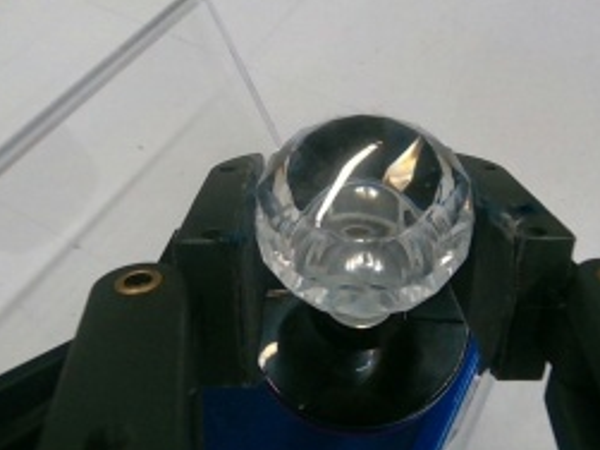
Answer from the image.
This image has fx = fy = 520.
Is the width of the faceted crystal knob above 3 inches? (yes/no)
No

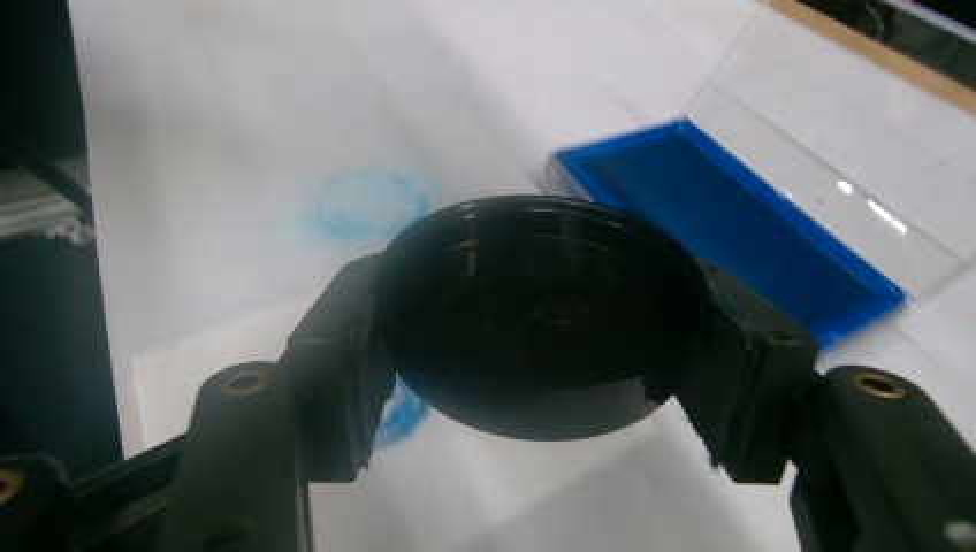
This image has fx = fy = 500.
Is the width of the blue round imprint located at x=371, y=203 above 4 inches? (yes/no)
No

